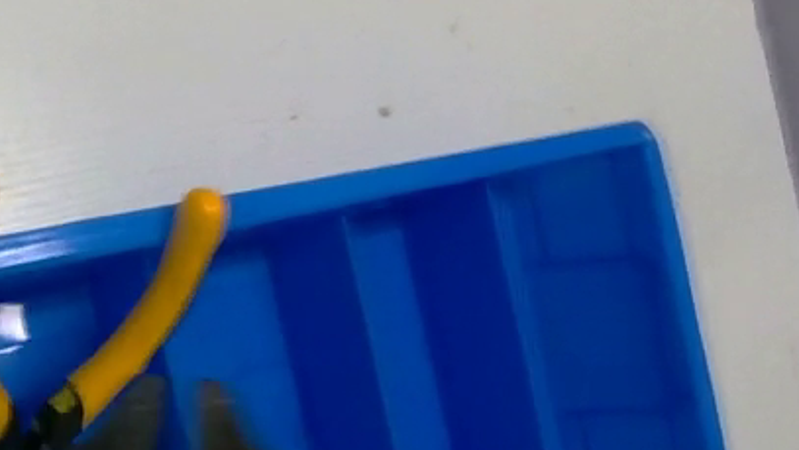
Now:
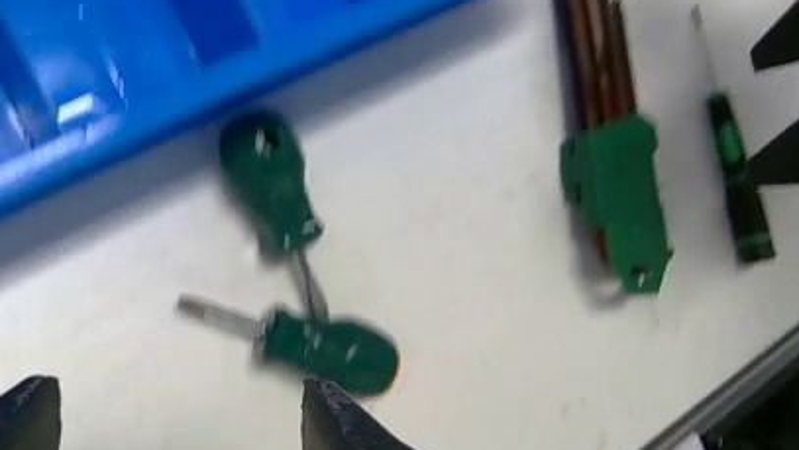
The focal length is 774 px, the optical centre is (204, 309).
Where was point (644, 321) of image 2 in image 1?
out of view
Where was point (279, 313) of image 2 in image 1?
out of view
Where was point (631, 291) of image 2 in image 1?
out of view
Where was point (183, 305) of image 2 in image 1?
out of view
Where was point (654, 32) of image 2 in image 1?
out of view
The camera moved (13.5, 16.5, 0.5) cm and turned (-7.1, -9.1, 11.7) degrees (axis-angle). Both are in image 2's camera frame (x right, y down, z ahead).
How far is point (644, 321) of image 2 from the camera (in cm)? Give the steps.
Same point in image 1: out of view, so can't triangulate
Depth by eye ≈ 41.2 cm
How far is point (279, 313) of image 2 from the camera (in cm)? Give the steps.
Same point in image 1: out of view, so can't triangulate
Depth by eye ≈ 32.4 cm
